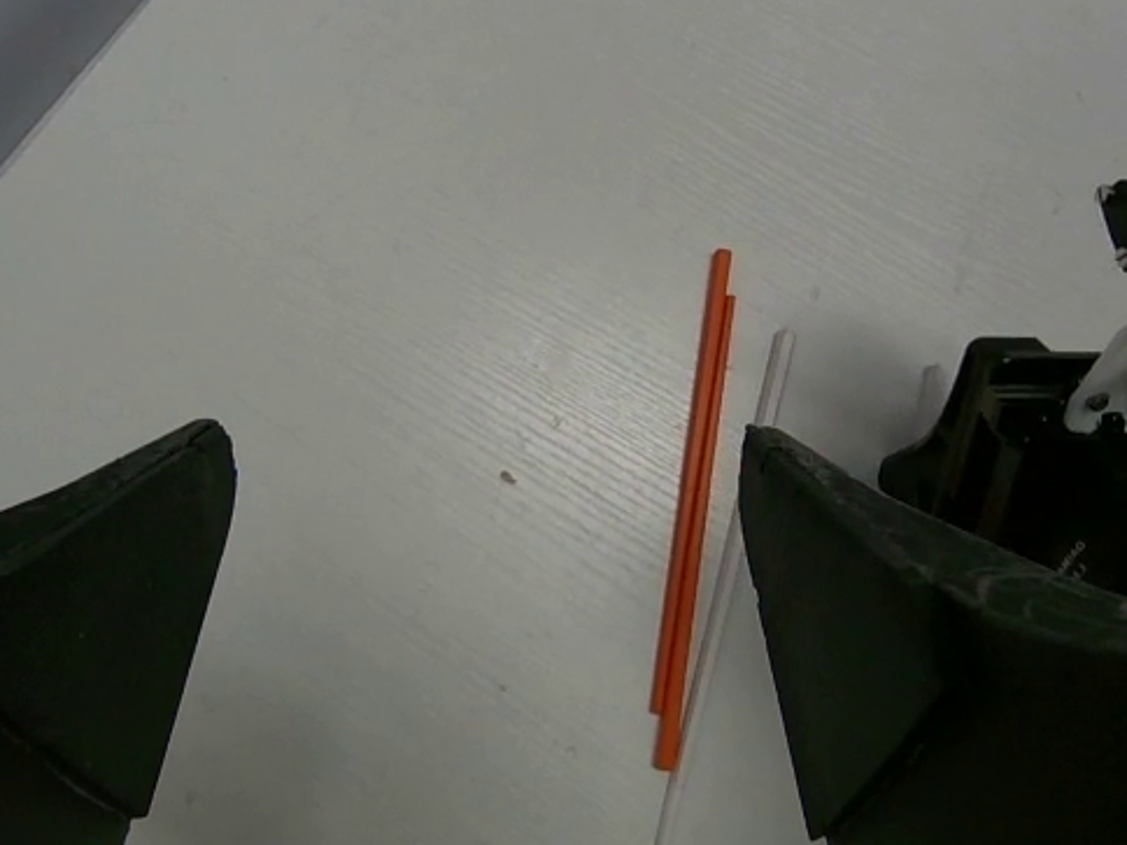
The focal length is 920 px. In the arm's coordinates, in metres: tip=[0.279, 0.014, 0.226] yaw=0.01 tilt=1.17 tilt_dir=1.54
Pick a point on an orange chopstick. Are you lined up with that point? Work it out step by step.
Orange chopstick: at (723, 257)
Where the gripper would land if lowered vertically: (457, 542)
Gap right in the picture ≈ 0.109 m
Gap up in the picture ≈ 0.118 m
Picture right, in the arm's axes = (cos(yaw), sin(yaw)) = (cos(0.01), sin(0.01)) = (1.000, 0.010)
Picture up, in the arm's axes = (-sin(yaw), cos(yaw)) = (-0.010, 1.000)
Move = gap right · picture right + gap up · picture up = 0.109 · (1.000, 0.010) + 0.118 · (-0.010, 1.000) = (0.108, 0.119) m
Target = tip + move = (0.279, 0.014) + (0.108, 0.119) = (0.387, 0.133) m
Distance to move = √(0.108² + 0.119²) = 0.161 m
Lined up (within 0.02 m)? 0.161 ≥ 0.02, so no
